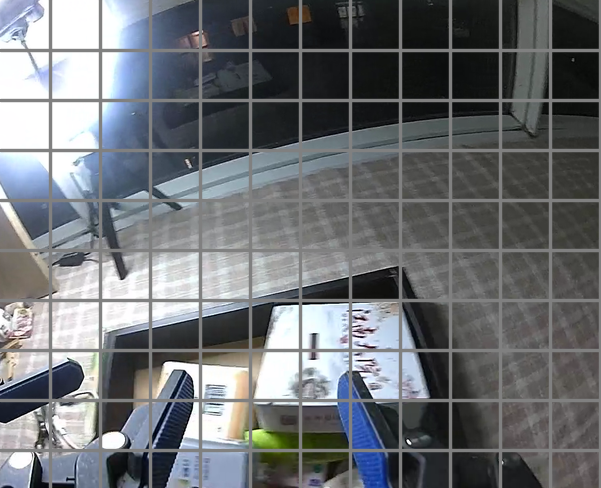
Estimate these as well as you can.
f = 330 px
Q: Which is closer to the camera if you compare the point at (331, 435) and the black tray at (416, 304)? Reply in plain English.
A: The point at (331, 435) is closest.
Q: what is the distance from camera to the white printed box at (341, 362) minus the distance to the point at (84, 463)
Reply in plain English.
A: That's about 0.177 m.
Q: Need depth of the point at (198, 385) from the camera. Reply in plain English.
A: It's 0.250 m away.
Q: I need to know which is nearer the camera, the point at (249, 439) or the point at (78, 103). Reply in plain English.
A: The point at (249, 439) is nearer.
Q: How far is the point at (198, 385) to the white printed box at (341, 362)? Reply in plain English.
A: The distance is about 0.123 m.
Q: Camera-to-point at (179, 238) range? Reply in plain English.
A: I'd say 0.463 m.
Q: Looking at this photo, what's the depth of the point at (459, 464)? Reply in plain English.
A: About 0.064 m from the camera.
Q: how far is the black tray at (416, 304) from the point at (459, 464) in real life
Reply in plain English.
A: I get 0.224 m.
